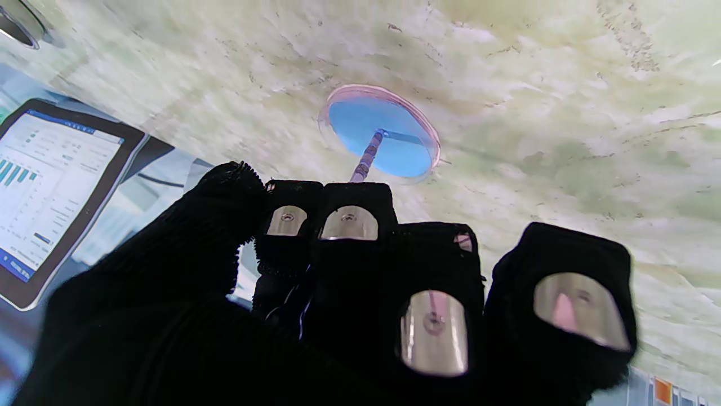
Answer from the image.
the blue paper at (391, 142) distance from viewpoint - 0.220 m.
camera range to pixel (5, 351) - 0.464 m.
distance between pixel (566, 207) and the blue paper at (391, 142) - 0.121 m.
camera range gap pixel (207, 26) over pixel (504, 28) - 0.089 m.
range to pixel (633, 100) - 0.122 m.
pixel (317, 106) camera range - 0.230 m.
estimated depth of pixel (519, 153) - 0.177 m.
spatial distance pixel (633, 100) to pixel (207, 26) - 0.245 m.
